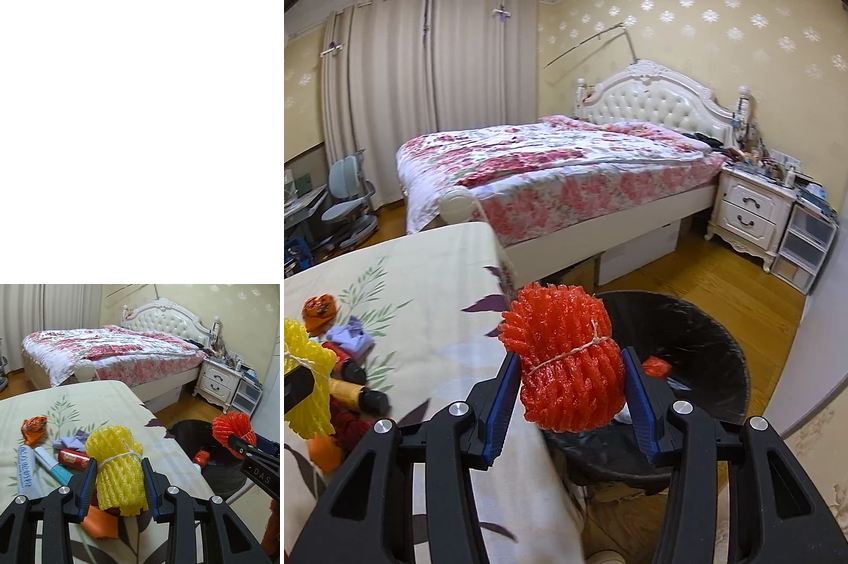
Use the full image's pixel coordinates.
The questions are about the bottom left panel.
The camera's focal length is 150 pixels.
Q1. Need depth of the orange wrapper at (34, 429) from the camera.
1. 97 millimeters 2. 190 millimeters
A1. 2

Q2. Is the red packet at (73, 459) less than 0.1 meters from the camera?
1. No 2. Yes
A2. 1

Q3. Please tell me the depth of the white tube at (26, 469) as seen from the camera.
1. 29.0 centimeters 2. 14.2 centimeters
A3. 2

